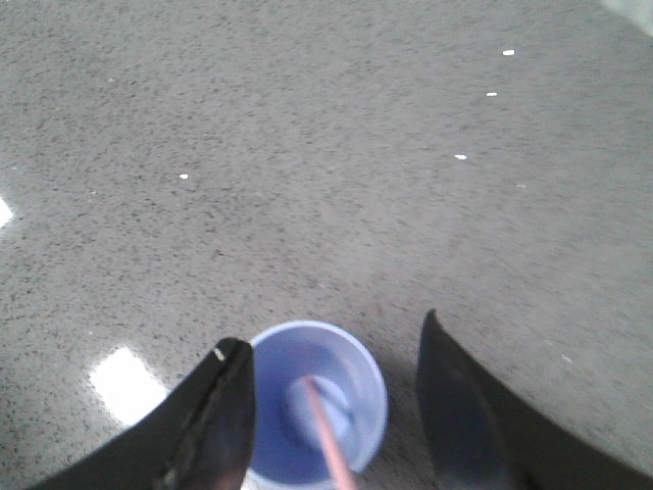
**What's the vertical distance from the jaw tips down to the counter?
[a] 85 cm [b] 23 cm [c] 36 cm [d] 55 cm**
b

